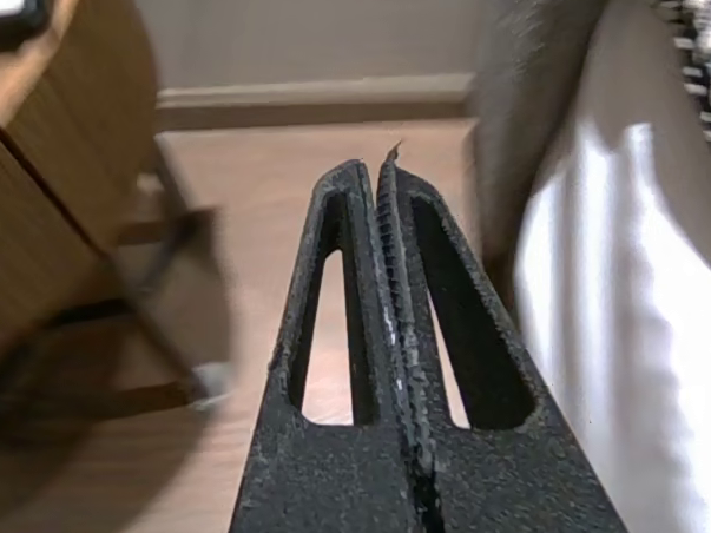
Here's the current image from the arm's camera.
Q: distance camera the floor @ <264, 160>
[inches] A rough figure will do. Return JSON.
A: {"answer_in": 41}
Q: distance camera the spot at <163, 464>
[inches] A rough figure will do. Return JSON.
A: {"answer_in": 34}
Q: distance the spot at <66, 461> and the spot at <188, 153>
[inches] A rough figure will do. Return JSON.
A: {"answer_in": 17}
